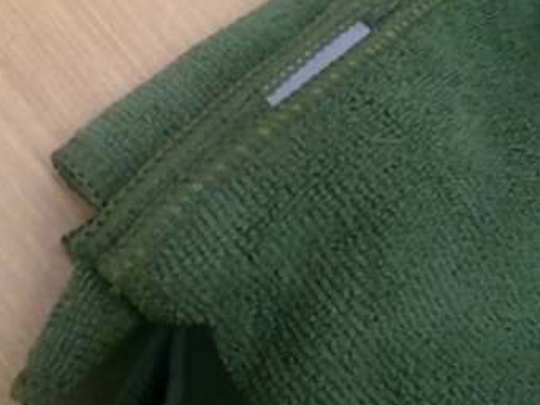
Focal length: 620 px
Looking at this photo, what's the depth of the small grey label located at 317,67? about 14.8 cm
